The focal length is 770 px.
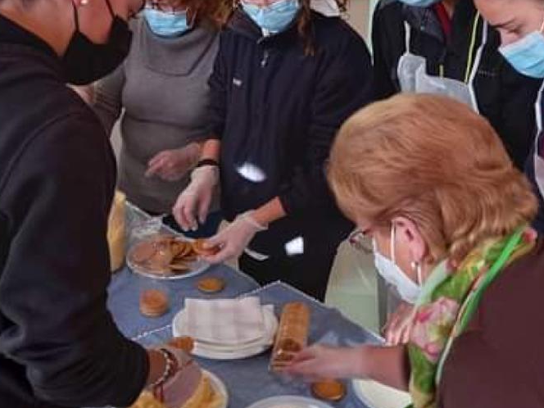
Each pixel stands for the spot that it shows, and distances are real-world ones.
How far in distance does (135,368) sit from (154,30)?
1.32 m

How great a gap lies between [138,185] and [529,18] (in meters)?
1.29

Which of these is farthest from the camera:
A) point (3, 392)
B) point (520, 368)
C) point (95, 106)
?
point (95, 106)

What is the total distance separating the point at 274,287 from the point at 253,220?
0.18m

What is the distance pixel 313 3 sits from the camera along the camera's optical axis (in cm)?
184

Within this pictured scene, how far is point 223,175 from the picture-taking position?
2.01 metres

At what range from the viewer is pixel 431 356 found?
36.6 inches

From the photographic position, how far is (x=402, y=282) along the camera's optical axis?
1.03m

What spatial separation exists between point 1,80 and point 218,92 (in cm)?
127

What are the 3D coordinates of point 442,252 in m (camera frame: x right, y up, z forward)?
(0.20, -0.06, 0.91)

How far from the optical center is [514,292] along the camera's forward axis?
2.68 feet

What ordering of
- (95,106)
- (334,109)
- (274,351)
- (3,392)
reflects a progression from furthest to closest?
(95,106)
(334,109)
(274,351)
(3,392)

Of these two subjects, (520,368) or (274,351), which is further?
(274,351)

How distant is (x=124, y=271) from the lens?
1747mm

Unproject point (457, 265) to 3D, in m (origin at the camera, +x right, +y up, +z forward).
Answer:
(0.22, -0.07, 0.89)

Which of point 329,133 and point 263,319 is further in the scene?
point 329,133

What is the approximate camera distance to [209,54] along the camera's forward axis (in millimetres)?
2120

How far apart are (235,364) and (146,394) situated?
22 centimetres

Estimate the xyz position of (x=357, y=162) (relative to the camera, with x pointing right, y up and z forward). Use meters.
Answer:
(0.10, 0.05, 0.92)

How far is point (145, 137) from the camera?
2.20m

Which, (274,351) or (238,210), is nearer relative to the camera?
(274,351)

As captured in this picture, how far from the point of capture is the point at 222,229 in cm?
199

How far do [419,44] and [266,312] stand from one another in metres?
0.74
